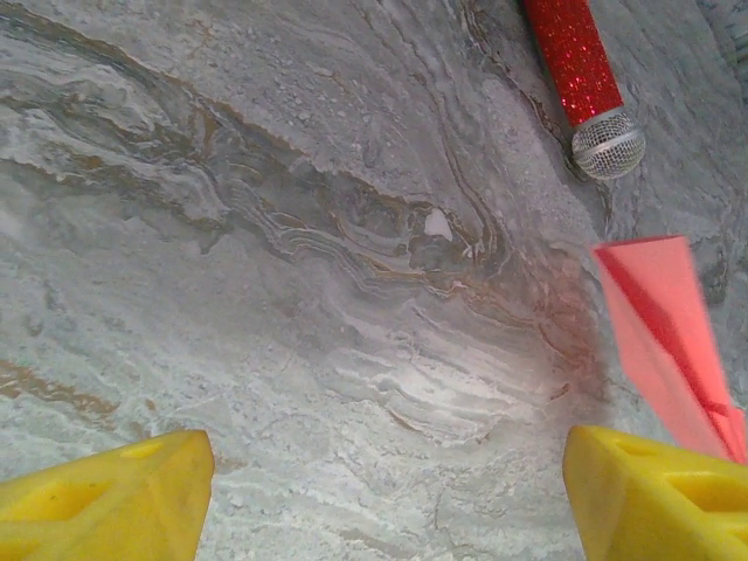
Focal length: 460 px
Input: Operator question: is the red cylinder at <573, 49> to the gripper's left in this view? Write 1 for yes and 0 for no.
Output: 0
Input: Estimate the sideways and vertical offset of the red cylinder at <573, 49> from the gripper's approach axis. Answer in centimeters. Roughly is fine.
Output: right by 14 and up by 8
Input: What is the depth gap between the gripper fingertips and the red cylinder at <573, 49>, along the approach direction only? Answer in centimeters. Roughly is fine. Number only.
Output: 30
